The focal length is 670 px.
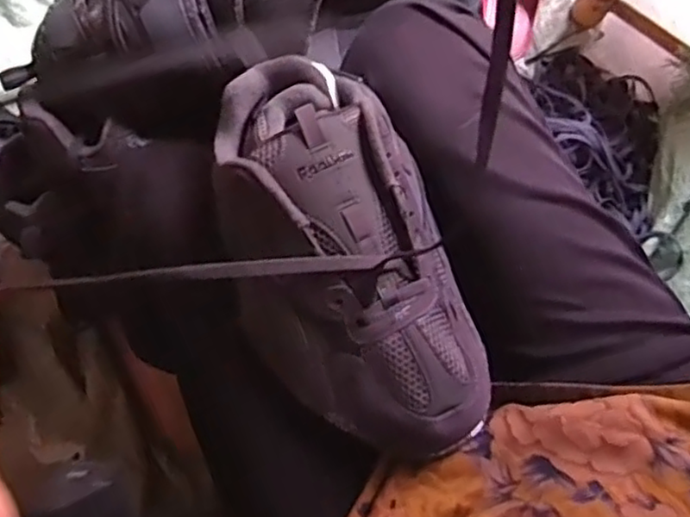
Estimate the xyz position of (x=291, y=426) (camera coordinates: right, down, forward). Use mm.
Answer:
(-33, 105, 420)

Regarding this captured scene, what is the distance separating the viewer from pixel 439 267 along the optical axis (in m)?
0.410

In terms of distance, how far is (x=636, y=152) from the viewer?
2.771 ft

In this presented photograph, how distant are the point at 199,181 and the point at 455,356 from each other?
0.625 feet

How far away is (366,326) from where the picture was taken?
1.240ft

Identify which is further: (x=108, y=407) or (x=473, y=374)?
(x=108, y=407)

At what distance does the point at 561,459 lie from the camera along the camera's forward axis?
1.224 feet

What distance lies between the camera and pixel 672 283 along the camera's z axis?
75.9 centimetres

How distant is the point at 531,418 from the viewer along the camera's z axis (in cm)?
38.9

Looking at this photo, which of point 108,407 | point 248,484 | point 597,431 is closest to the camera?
point 597,431

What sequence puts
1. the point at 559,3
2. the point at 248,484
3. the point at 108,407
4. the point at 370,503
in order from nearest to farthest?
1. the point at 370,503
2. the point at 248,484
3. the point at 108,407
4. the point at 559,3

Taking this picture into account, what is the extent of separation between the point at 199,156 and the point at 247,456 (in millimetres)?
199

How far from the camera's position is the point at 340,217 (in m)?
0.372

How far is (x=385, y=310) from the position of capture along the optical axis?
0.379 meters

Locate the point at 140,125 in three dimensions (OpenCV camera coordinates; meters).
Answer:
(-0.155, -0.101, 0.508)

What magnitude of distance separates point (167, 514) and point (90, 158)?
0.436 meters

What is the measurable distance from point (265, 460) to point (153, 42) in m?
0.288

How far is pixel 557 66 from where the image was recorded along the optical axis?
0.916 m

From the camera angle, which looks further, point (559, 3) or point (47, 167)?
point (559, 3)

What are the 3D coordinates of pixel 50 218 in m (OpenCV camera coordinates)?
(-0.251, -0.034, 0.574)

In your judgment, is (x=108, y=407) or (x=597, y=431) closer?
(x=597, y=431)

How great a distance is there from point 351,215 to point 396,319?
6.3 centimetres
